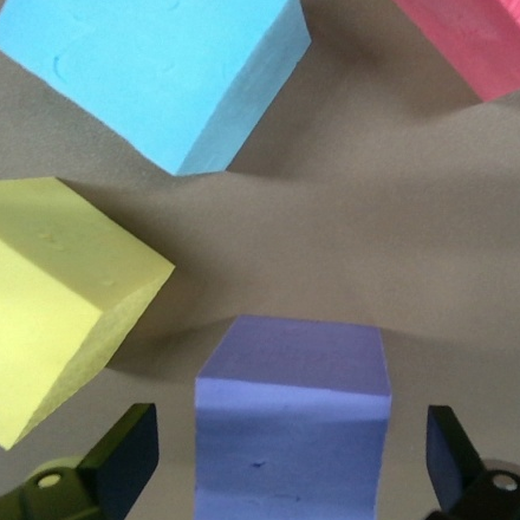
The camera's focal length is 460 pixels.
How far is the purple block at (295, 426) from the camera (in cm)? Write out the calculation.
Real size ≈ 5.8 cm
Edges: (196, 425), (385, 428)
Size in pixels = √((385 − 196)² + (428 − 425)²) = 189 px
Distance from the camera = focal length × real size / size in pixels = 460 × 5.8 / 189 = 14.1 cm
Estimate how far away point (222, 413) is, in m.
0.14
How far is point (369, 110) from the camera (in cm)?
17.6
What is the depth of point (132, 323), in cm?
19.0
